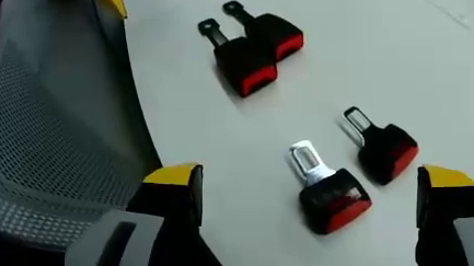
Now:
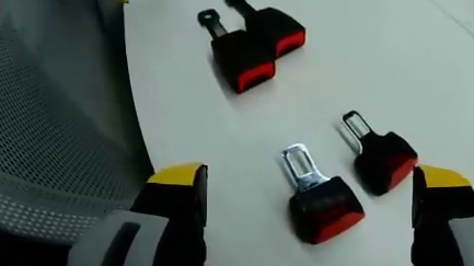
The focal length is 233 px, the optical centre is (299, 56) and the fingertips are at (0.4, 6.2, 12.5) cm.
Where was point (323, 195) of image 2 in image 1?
[331, 187]
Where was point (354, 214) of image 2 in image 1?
[361, 203]
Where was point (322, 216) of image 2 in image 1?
[331, 207]
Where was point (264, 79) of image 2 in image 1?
[267, 82]
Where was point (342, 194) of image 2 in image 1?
[349, 185]
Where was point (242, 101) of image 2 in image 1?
[247, 104]
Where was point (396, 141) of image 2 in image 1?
[396, 132]
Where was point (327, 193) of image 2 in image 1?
[335, 185]
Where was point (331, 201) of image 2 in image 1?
[339, 192]
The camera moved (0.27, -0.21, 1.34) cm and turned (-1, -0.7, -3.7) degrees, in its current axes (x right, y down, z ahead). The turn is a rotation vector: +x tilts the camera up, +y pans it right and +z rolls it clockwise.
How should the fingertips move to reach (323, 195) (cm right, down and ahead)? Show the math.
Match in image 1: (331, 187)
Lens distortion: too large to triangulate
Depth ~ 15.7 cm
Right of the camera ~ 1.9 cm
Down from the camera ~ 10.8 cm
From the fingertips = (right, down, depth) - fingertips = (1.9, 10.8, 15.7) - (0.4, 6.2, 12.5) = (1.5, 4.6, 3.2) cm
Between the fingers? no
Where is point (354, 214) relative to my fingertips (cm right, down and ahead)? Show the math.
Match in image 1: (361, 203)
Lens distortion: too large to triangulate
Depth ~ 14.9 cm
Right of the camera ~ 4.3 cm
Down from the camera ~ 12.4 cm
From the fingertips = (right, down, depth) - fingertips = (4.3, 12.4, 14.9) - (0.4, 6.2, 12.5) = (3.9, 6.2, 2.4) cm
Between the fingers? no
